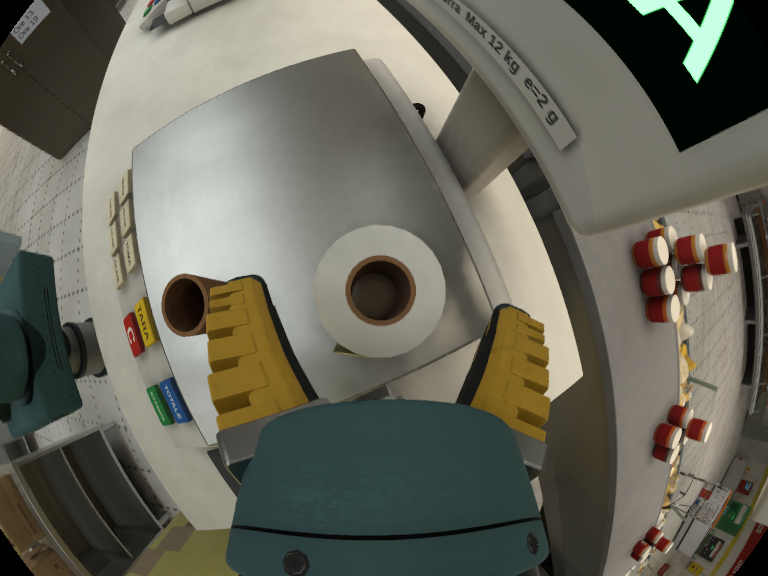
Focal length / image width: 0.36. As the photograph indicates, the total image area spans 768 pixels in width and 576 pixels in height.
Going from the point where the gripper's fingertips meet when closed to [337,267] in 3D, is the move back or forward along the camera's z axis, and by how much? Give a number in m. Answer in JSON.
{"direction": "forward", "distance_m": 0.034}

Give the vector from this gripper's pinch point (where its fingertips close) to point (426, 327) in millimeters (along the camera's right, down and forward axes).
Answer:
(26, 7, 36)

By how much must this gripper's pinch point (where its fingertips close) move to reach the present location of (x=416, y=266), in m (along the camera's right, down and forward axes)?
(0.020, -0.028, 0.038)

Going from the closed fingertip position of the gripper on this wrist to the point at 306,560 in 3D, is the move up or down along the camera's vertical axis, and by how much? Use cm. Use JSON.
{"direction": "down", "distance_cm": 1.9}

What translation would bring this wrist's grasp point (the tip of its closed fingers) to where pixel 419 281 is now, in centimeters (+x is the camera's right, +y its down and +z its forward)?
(2.2, -1.9, 3.8)

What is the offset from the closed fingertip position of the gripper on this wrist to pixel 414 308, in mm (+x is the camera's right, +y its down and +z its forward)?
(19, -4, 37)

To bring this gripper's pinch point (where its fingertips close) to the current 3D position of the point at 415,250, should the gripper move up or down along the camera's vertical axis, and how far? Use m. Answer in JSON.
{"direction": "up", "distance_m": 0.037}

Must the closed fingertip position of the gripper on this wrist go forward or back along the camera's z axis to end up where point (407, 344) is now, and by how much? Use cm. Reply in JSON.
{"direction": "forward", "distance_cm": 3.5}

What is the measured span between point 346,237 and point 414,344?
7.2 cm

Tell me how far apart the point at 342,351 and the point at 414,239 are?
0.252ft

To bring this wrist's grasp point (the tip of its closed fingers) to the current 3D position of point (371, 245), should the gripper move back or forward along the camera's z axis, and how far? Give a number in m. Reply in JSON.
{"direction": "forward", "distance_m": 0.036}

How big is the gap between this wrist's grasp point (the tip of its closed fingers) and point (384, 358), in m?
0.098

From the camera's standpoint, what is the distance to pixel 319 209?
8.26 inches

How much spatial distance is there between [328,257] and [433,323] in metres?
0.071

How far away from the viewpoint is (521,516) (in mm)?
29

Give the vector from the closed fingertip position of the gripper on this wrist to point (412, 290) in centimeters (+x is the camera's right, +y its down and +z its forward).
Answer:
(1.8, -1.4, 3.7)

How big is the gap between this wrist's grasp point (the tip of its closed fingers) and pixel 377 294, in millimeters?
93

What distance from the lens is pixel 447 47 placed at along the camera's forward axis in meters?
0.380

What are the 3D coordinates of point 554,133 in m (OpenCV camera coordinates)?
(0.078, -0.071, 0.094)

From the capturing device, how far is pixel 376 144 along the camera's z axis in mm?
219
